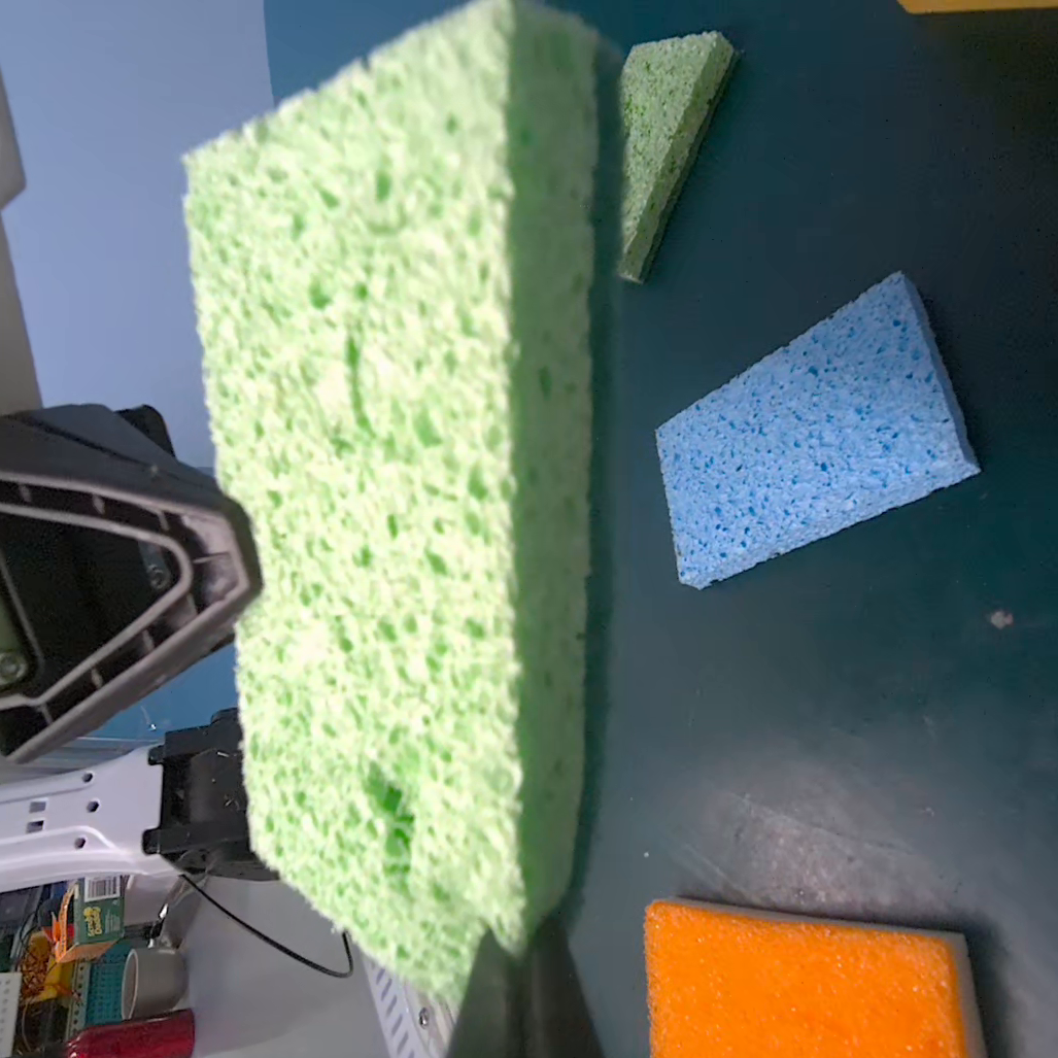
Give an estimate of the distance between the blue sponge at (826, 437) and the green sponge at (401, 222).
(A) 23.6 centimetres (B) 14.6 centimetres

A

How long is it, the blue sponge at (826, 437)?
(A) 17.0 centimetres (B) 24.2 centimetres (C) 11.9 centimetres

C

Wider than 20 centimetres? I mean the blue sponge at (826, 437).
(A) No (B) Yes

A

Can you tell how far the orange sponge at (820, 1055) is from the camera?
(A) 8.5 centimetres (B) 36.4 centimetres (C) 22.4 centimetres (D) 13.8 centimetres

C

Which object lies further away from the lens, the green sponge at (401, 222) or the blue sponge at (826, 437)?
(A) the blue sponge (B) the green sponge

A

